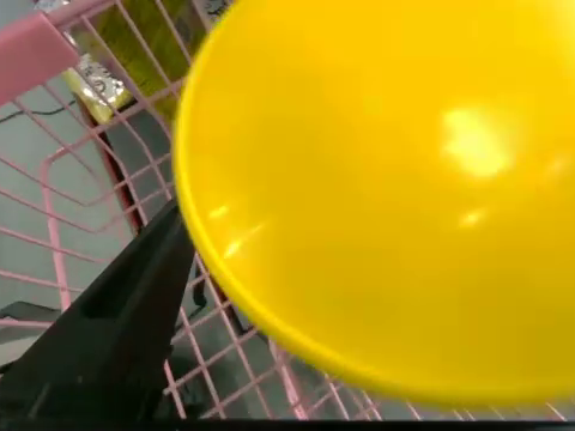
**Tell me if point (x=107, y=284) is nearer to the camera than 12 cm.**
yes

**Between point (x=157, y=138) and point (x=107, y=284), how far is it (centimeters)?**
Best guess: 39.8 cm.

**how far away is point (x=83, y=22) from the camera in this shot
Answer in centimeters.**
Around 23.5 cm.

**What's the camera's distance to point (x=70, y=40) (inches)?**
The depth is 9.3 in.

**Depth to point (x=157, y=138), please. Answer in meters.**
About 0.459 m.

